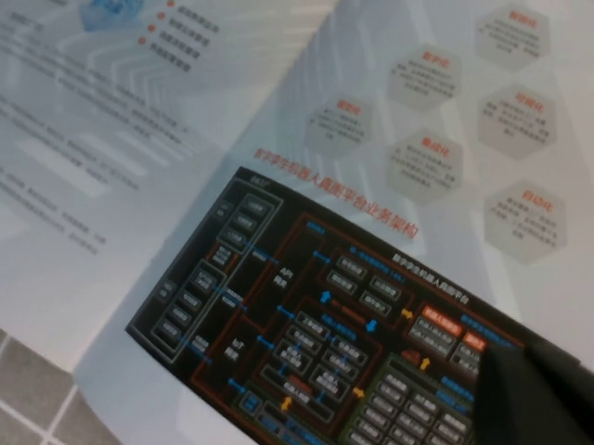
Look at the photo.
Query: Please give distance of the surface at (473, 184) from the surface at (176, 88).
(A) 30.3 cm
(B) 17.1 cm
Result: B
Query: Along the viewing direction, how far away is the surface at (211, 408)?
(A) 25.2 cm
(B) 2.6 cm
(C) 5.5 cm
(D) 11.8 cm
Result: A
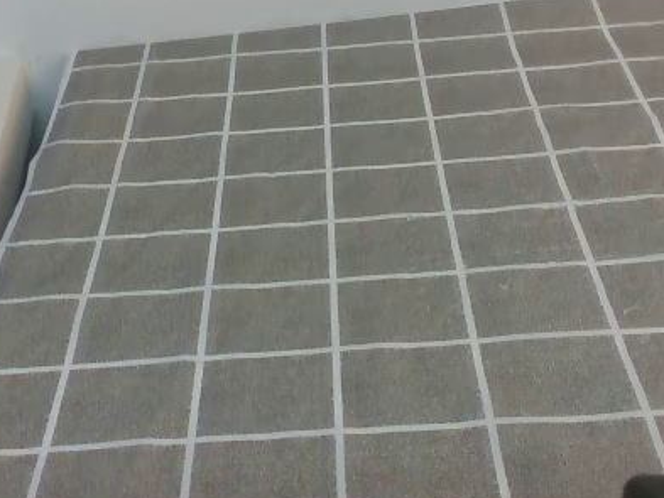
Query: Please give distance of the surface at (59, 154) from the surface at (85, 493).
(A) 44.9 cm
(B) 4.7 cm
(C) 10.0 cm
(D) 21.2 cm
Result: D
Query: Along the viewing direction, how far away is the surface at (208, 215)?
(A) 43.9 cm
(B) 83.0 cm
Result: A
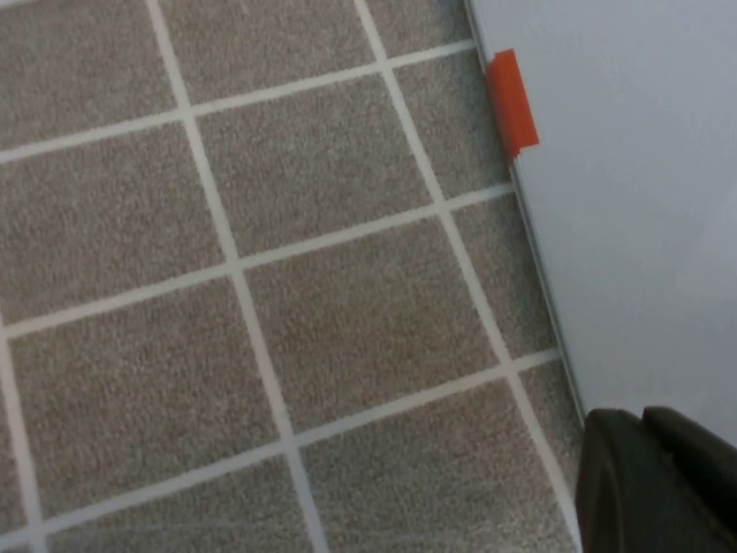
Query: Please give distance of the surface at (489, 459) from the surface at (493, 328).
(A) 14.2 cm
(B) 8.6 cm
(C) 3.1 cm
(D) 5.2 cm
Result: C
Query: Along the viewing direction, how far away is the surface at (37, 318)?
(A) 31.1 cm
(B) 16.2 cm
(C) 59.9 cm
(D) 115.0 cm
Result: B
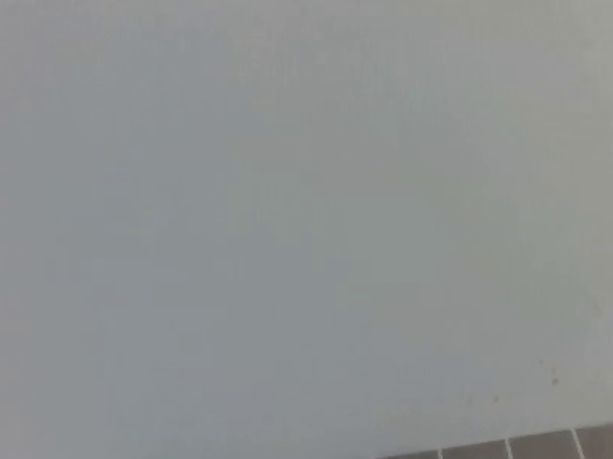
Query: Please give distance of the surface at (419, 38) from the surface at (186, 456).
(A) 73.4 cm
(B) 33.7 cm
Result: B
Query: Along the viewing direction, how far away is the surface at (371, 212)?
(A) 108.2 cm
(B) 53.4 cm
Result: B
